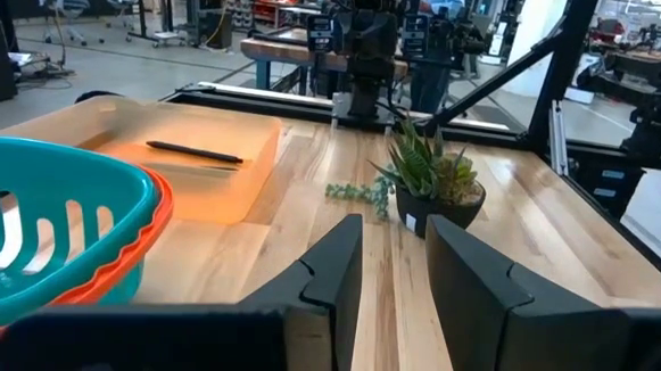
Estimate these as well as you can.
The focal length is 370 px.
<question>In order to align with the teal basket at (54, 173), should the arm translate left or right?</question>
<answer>left</answer>
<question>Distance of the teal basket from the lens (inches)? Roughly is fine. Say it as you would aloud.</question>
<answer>eleven inches</answer>
